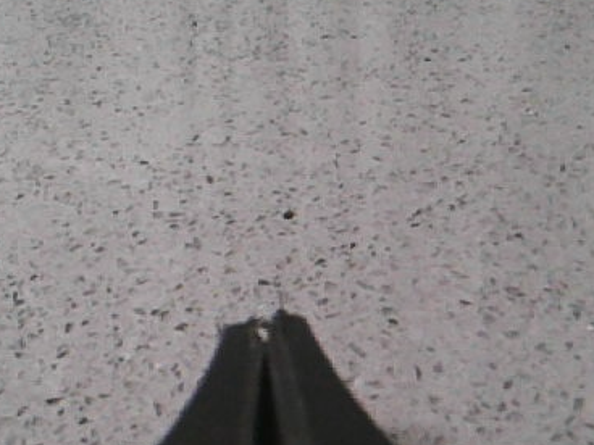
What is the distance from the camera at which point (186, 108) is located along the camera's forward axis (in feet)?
0.808

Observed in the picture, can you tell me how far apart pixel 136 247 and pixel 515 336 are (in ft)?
0.305

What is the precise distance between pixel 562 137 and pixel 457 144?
0.096ft

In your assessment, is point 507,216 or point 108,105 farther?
point 108,105

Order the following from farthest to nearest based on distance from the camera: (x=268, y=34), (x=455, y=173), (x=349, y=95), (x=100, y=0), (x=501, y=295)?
1. (x=100, y=0)
2. (x=268, y=34)
3. (x=349, y=95)
4. (x=455, y=173)
5. (x=501, y=295)

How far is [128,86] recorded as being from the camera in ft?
0.846

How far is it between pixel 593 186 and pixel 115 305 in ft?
0.412

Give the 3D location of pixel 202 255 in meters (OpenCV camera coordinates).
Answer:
(-0.024, 0.008, 0.197)

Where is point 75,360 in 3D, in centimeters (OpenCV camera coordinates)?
(-4.8, 3.0, 17.4)

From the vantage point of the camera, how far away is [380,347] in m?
0.173

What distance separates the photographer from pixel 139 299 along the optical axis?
7.34 inches

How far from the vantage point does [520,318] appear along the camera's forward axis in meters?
0.178

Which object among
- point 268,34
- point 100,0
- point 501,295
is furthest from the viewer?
point 100,0

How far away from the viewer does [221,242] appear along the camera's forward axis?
0.200 meters

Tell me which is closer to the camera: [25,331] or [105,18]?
[25,331]

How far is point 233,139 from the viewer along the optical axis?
0.765ft

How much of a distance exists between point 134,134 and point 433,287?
104mm

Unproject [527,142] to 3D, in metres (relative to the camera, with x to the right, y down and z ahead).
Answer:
(0.065, -0.023, 0.226)

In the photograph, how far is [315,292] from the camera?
186mm

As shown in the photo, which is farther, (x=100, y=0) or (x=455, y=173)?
(x=100, y=0)

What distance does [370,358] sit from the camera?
0.171 metres

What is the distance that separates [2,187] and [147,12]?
0.109m

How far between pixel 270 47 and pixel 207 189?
0.079 meters
